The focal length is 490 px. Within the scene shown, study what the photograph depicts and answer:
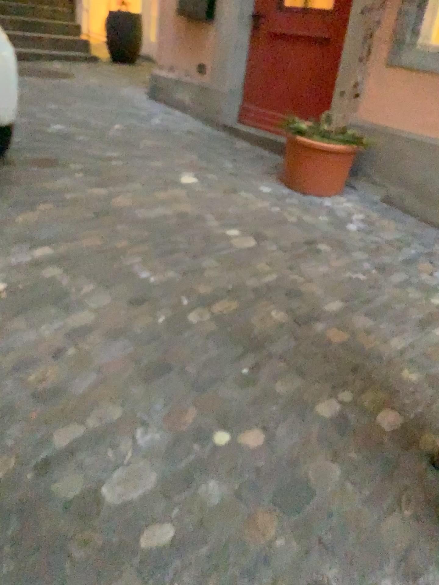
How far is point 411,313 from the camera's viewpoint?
7.38 feet

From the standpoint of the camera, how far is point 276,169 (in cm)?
371

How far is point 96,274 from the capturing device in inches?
83.2

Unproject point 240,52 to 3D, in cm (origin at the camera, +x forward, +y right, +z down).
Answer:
(423, 18, -201)

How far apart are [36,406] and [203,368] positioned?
553mm

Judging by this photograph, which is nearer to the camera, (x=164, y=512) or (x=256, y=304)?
(x=164, y=512)

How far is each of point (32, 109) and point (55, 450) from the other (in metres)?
3.56

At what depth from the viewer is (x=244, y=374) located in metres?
1.71

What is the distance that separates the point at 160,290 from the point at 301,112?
8.35 feet

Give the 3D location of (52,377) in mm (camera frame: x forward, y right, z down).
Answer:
(1569, -530, 290)

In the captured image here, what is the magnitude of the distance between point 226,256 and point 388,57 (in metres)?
1.86

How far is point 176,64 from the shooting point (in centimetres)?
468

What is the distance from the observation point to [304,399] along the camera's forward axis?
1656 mm

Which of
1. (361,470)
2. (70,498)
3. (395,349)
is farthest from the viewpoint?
(395,349)

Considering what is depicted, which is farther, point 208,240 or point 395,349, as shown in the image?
point 208,240

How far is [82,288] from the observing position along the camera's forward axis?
2.01 meters

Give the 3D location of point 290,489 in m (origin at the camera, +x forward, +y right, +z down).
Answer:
(1.35, 0.20, 0.56)

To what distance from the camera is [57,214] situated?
8.30ft

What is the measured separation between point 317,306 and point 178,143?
2.30 m

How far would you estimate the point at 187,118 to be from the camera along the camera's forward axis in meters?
4.66

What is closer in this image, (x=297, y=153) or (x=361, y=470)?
(x=361, y=470)

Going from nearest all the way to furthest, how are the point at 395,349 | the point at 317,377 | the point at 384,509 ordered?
the point at 384,509
the point at 317,377
the point at 395,349

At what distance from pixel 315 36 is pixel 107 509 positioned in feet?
12.0
